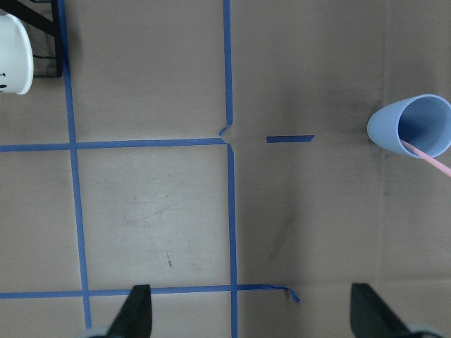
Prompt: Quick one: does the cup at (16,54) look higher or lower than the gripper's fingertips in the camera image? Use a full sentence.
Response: In the camera image, the cup at (16,54) appears higher than the gripper's fingertips.

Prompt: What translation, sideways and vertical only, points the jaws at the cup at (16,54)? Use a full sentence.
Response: To aim the arm at the cup at (16,54), jog it 249 millimeters to the left and 165 millimeters up.

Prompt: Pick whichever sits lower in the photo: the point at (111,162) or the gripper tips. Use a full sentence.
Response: The gripper tips are lower in the photo.

